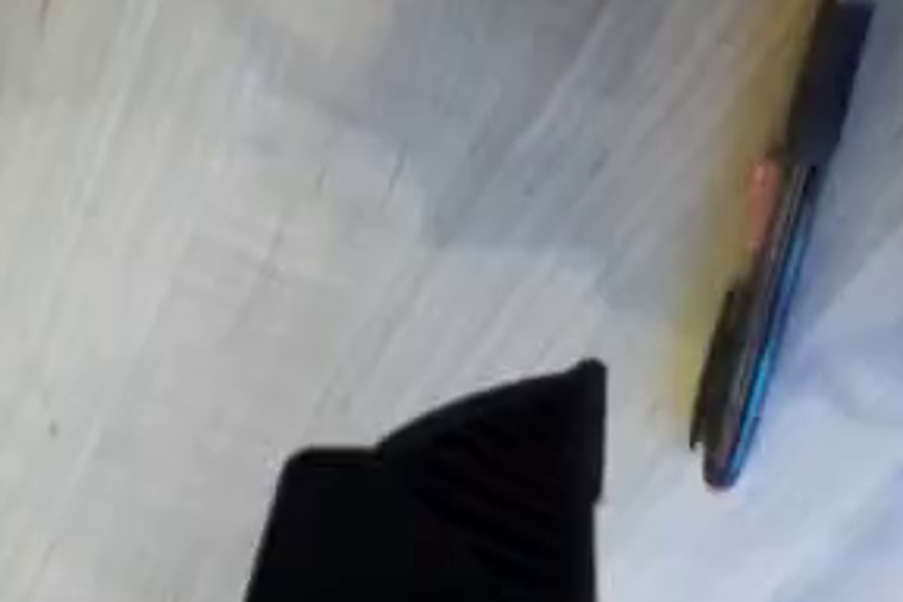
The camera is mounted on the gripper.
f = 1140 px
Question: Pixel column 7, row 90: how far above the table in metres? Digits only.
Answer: 0.000

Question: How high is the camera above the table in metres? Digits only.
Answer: 0.235

